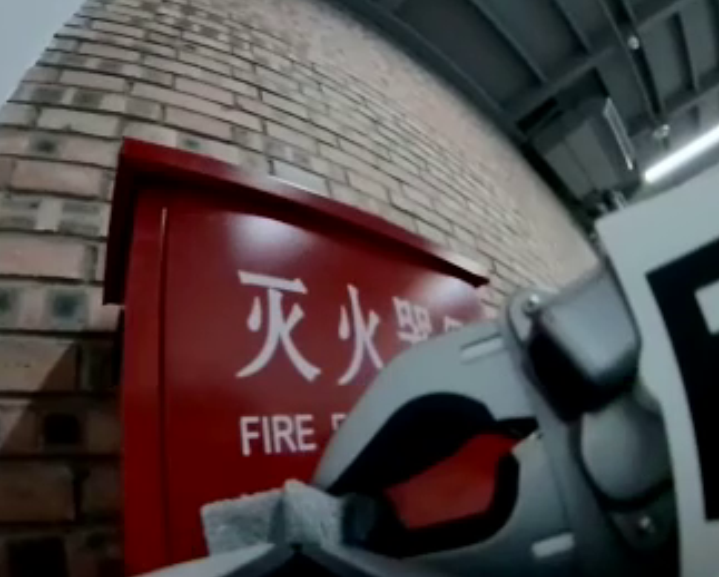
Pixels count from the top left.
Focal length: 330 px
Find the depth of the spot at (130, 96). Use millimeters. 455 millimeters
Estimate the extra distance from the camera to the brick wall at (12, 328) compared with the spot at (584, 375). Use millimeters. 141 millimeters
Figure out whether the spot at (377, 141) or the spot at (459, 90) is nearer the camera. the spot at (377, 141)
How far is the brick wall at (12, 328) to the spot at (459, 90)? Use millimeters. 2932 millimeters
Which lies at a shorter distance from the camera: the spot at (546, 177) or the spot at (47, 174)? the spot at (47, 174)
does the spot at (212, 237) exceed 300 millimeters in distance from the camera no
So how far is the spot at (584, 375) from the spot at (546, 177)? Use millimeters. 3762 millimeters
